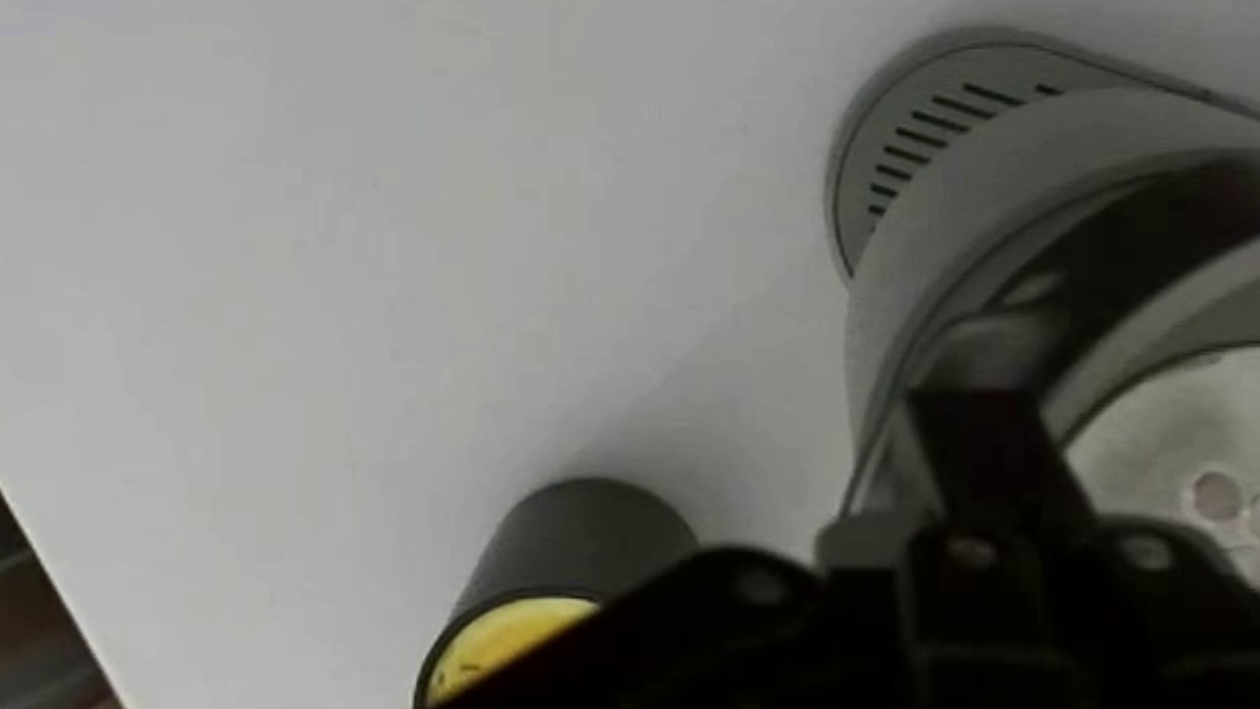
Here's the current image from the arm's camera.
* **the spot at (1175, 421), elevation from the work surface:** 312 mm
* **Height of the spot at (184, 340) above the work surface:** 0 mm
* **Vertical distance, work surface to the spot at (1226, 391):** 311 mm
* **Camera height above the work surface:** 508 mm
